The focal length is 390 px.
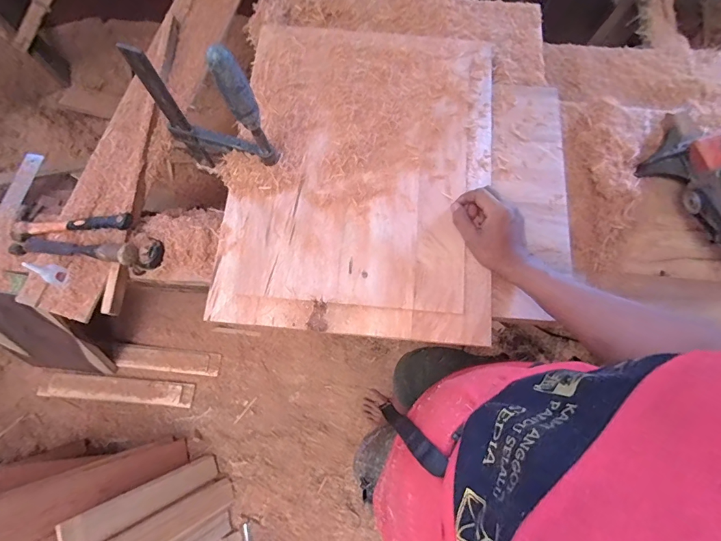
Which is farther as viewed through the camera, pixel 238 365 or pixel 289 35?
pixel 238 365

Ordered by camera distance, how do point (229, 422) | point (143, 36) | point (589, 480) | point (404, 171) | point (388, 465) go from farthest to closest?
1. point (143, 36)
2. point (229, 422)
3. point (404, 171)
4. point (388, 465)
5. point (589, 480)

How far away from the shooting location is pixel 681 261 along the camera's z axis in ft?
2.196

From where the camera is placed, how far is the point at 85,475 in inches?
40.34

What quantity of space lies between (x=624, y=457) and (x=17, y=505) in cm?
120.2

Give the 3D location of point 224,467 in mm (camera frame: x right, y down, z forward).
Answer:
(-459, 664, 1329)

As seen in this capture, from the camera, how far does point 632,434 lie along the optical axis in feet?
0.737

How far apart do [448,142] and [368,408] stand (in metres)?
1.075

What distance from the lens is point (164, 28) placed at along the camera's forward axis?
3.060 feet

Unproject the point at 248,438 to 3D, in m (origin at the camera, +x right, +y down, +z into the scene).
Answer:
(-0.392, 0.585, 1.370)

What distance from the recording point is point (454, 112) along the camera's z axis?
0.642 meters

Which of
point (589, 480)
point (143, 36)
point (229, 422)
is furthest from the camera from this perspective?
point (143, 36)

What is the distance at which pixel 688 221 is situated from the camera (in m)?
0.680

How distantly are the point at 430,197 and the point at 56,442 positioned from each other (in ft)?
5.195

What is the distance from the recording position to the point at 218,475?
130.5 cm

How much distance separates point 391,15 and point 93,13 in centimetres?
156.0

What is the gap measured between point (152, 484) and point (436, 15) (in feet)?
4.502

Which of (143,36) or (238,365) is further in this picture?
(143,36)

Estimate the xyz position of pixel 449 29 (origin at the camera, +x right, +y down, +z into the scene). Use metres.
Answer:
(0.161, -0.436, 0.713)

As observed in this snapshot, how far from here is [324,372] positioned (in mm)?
1480

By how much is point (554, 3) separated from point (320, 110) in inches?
40.63

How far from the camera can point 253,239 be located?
581mm

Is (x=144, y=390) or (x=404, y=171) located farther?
(x=144, y=390)
